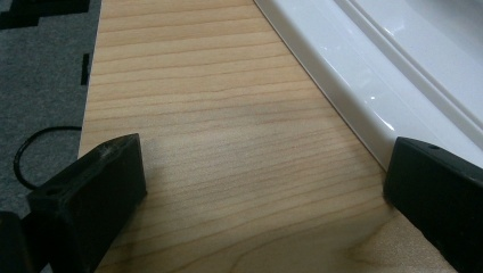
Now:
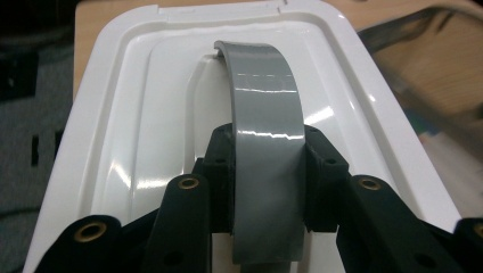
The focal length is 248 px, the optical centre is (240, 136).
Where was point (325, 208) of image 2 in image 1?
on the gripper
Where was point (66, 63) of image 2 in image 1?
out of view
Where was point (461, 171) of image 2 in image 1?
out of view
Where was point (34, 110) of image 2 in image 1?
[87, 27]
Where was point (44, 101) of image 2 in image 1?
[97, 19]
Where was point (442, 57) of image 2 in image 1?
out of view
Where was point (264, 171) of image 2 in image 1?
out of view
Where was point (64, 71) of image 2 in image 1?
out of view
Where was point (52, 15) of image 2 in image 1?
out of view
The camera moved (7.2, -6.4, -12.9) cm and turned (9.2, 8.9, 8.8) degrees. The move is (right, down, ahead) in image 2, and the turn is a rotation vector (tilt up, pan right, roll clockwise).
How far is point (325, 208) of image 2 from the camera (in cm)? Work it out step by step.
Same point in image 1: it moves with the camera, so can't triangulate
Depth ~ 8.2 cm
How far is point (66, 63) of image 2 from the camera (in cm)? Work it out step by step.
Same point in image 1: out of view, so can't triangulate
Depth ~ 120.3 cm
